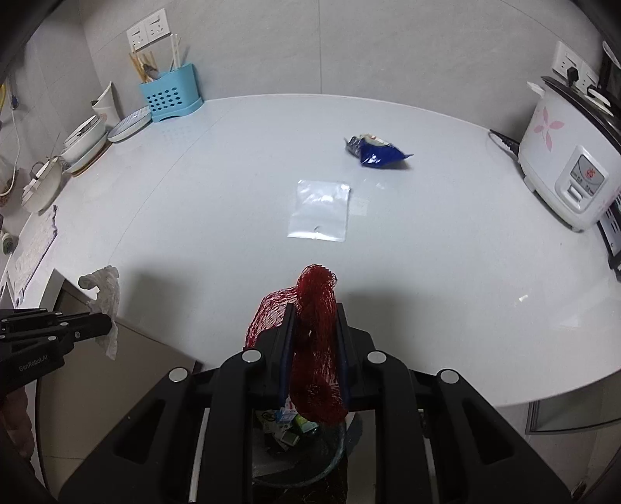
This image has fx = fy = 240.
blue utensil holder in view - Yes.
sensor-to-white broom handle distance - Can't see any white broom handle.
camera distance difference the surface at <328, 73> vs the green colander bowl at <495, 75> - No green colander bowl visible.
